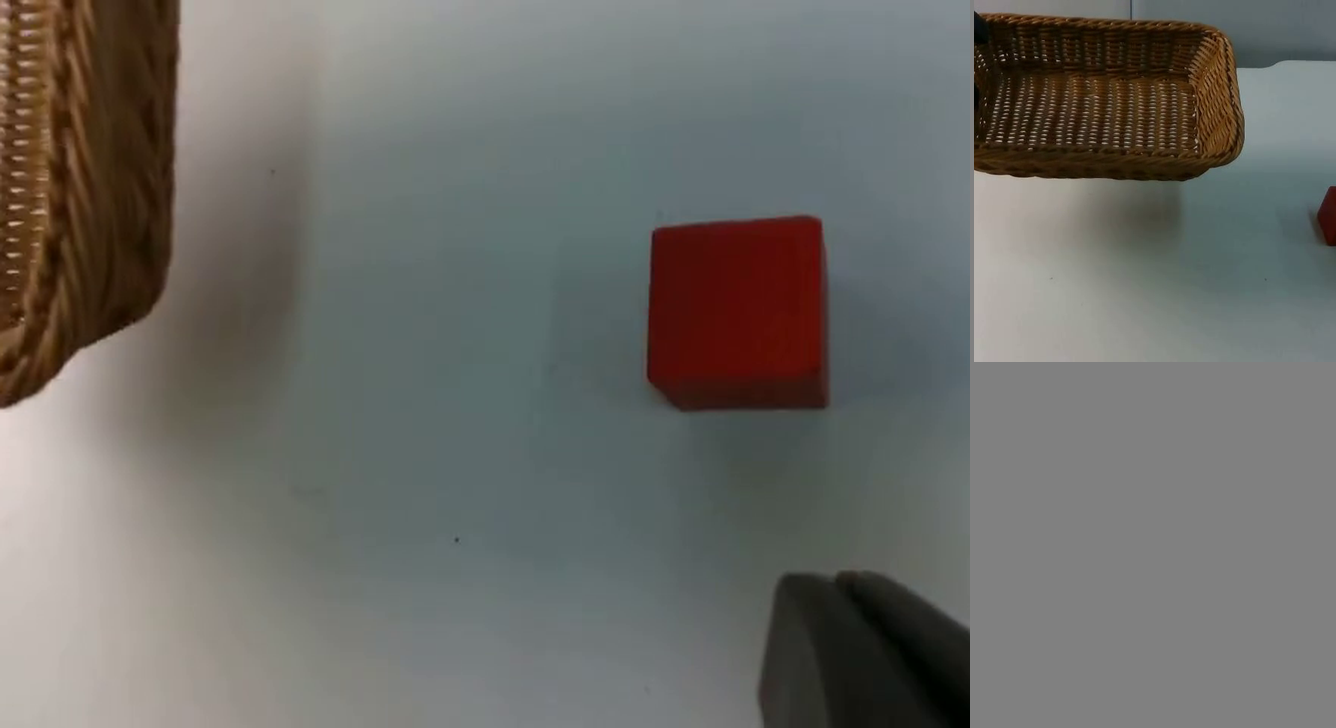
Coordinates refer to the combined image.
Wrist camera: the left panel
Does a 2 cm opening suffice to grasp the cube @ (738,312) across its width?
no
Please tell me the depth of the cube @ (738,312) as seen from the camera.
10.9 in
